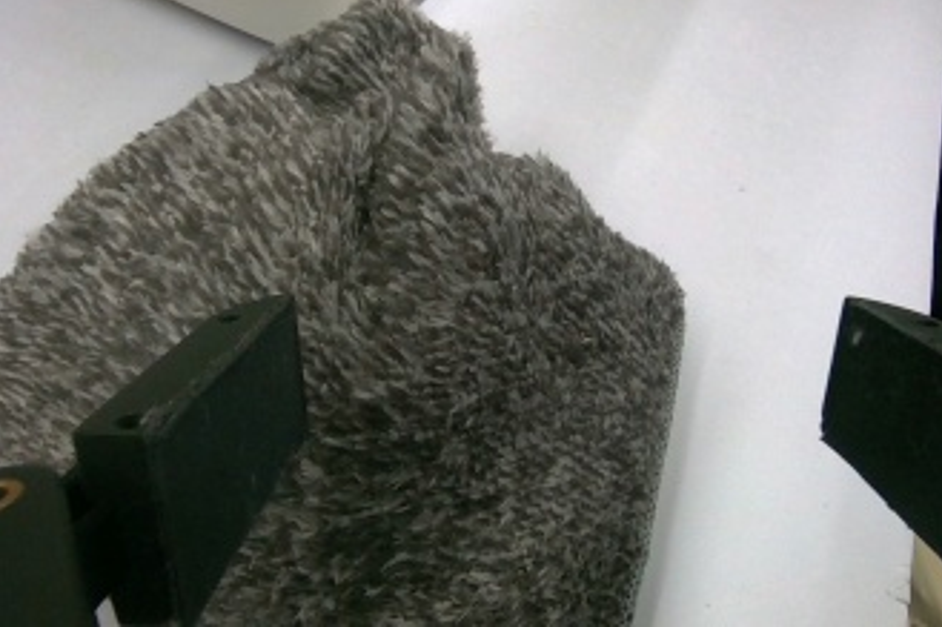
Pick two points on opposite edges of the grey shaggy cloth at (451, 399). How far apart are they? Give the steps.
Actual span: about 14.0 cm
Edge pixels: (84, 183), (651, 517)
Span in pixels = sqrt((651 - 84)^2 + (517 - 183)^2) = 658 px
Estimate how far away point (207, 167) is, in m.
0.122
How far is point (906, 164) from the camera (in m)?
0.222
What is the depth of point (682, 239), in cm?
19.9
